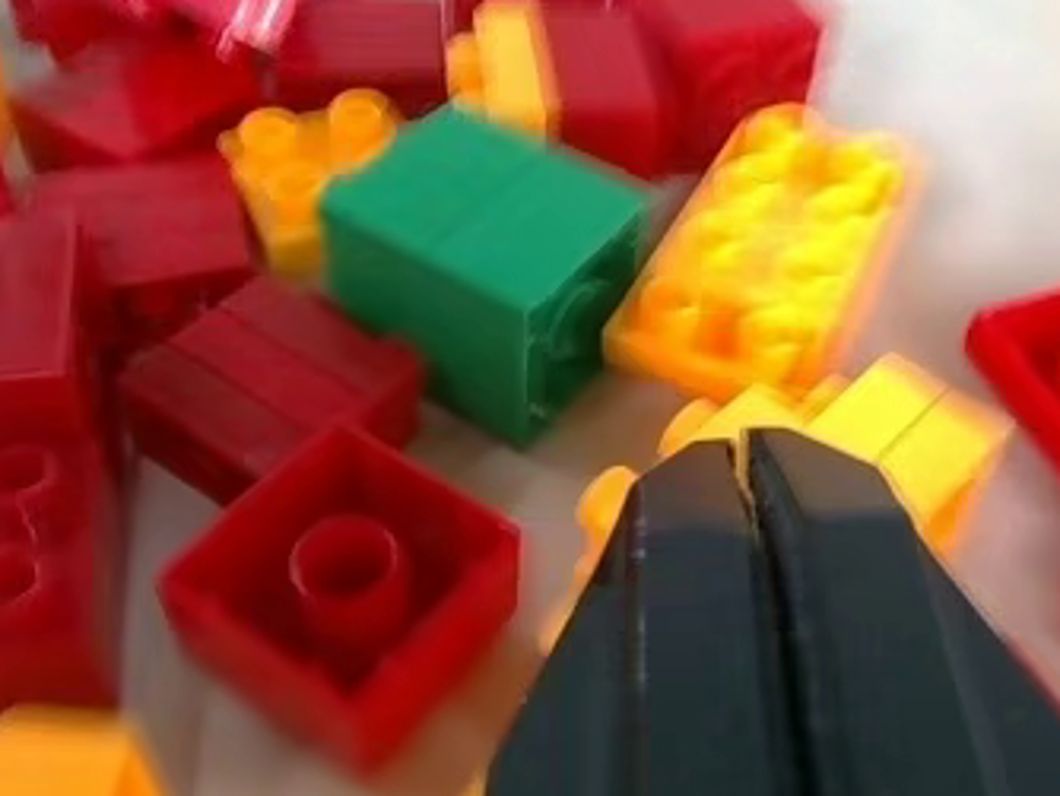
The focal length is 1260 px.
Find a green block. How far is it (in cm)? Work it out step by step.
Pixel: (487, 264)
Endpoints: (320, 201), (605, 326)
Apparent size = sqrt((605 - 320)^2 + (326 - 201)^2) = 311 px
True size: about 4.2 cm
Distance = focal length * true size / apparent size = 1260 * 4.2 / 311 = 17.0 cm
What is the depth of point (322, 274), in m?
0.193
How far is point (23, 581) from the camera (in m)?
0.140
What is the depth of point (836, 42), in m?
0.258
